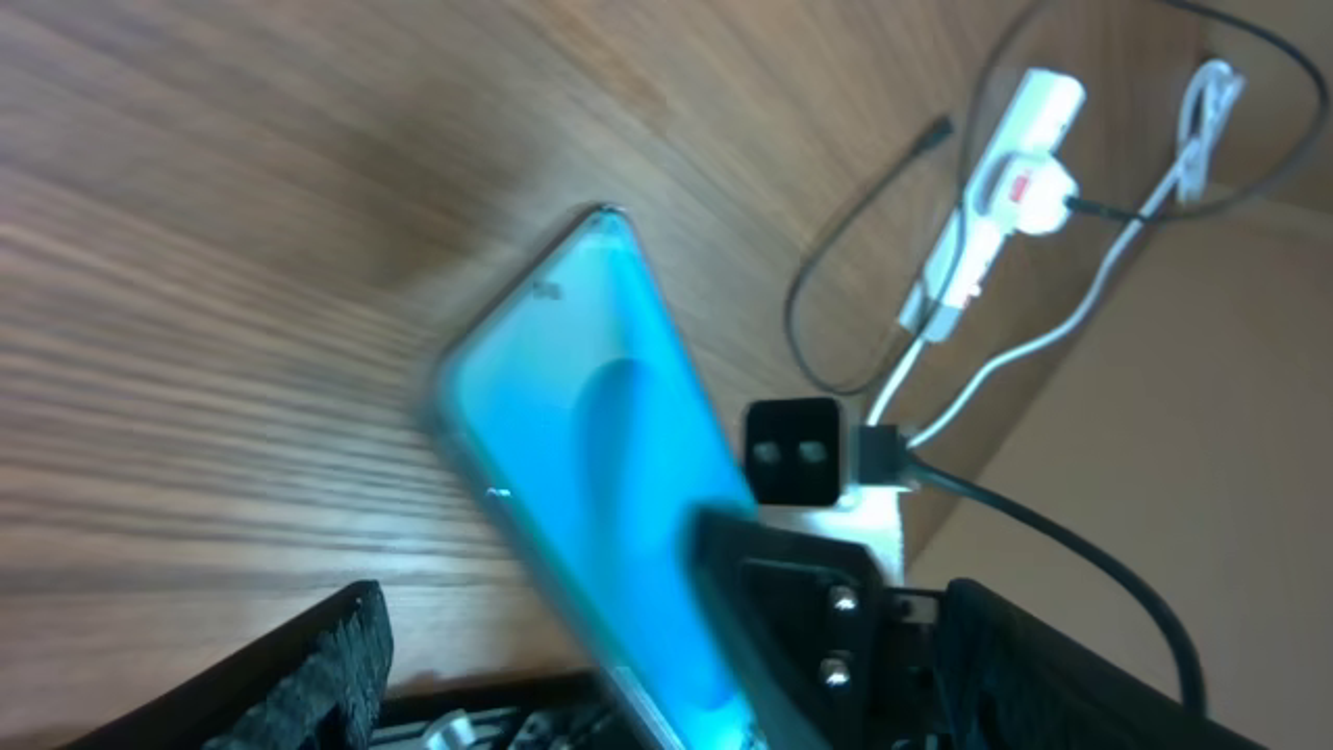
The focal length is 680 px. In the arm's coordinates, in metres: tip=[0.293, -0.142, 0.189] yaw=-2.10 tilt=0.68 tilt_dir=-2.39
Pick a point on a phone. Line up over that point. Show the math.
Phone: pixel (575, 426)
Spot straight below the gripper: (296, 185)
Offset right in the image ≈ 0.018 m
Offset up in the image ≈ -0.010 m
Image right, in the arm's axes = (cos(yaw), sin(yaw)) = (cos(-2.10), sin(-2.10)) = (-0.505, -0.863)
Image up, in the arm's axes = (-sin(yaw), cos(yaw)) = (0.863, -0.505)
Move = offset right · image right + offset up · image up = 0.018 · (-0.505, -0.863) + (-0.010) · (0.863, -0.505) = (-0.018, -0.010) m
Target = tip + move = (0.293, -0.142) + (-0.018, -0.010) = (0.275, -0.152) m
Distance to move = √((-0.018)² + (-0.010)²) = 0.021 m
Lined up before moving (within 0.02 m)? 0.021 ≥ 0.02, so no
